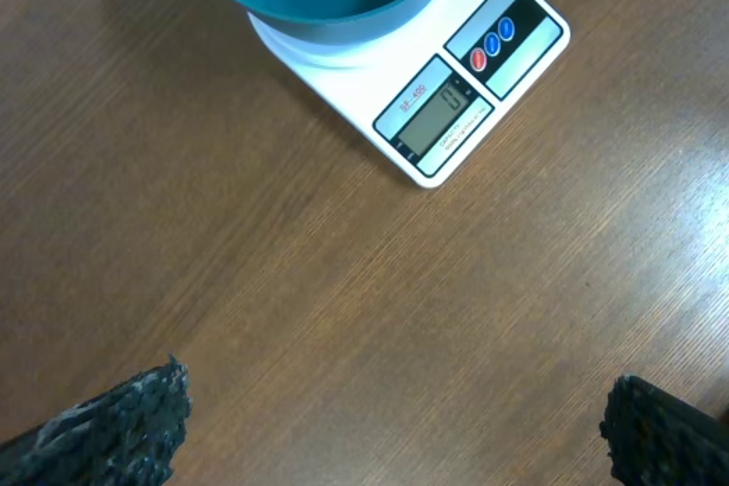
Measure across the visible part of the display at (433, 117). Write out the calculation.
Real size ≈ 5.2 cm
Endpoints: (407, 147), (458, 91)
Size in pixels = √((458 - 407)² + (147 - 91)²) = 76 px
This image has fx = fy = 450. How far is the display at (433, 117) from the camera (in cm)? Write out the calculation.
Depth = focal length · real size / size in pixels = 450 · 5.2 / 76 = 30.8 cm
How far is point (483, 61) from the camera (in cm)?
31.1
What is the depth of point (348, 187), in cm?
32.8
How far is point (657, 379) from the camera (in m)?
0.312
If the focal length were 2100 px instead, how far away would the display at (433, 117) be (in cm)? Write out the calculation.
Depth = focal length · real size / size in pixels = 2100 · 5.2 / 76 = 143.7 cm
